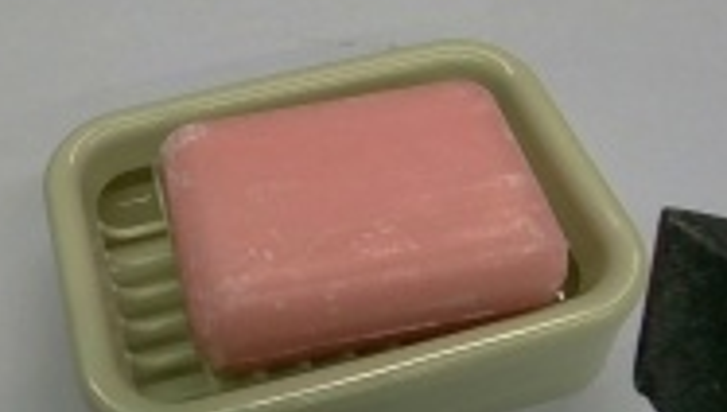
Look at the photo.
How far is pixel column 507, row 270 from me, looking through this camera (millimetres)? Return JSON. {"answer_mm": 173}
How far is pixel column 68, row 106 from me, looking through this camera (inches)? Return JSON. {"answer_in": 9.4}
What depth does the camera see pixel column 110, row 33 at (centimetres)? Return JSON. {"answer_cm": 25.6}
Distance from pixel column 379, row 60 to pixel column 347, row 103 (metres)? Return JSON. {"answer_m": 0.030}
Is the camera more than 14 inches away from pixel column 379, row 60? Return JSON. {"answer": false}
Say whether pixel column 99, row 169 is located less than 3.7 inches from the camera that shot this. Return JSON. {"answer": false}
